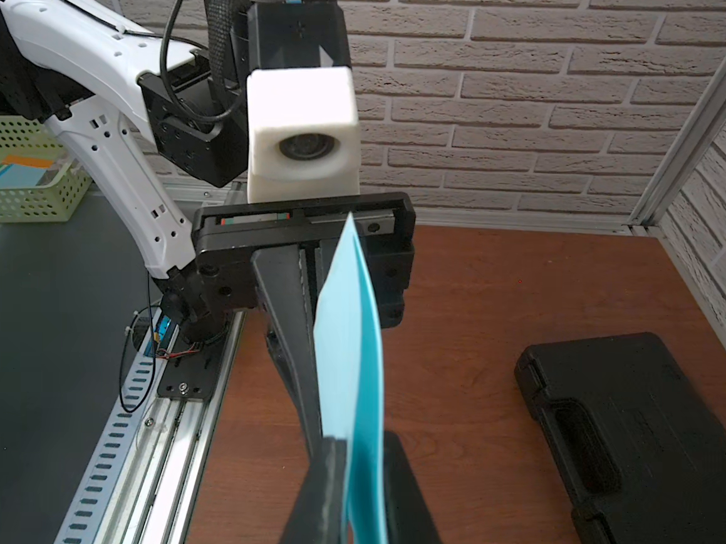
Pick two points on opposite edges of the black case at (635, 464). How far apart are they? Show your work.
Actual size ≈ 19.0 cm
Edges: (567, 491), (724, 430)
Apparent size = √((724 − 567)² + (491 − 430)²) = 168 px
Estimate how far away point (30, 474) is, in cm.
48.8
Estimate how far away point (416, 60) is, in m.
0.669
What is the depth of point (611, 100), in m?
0.697
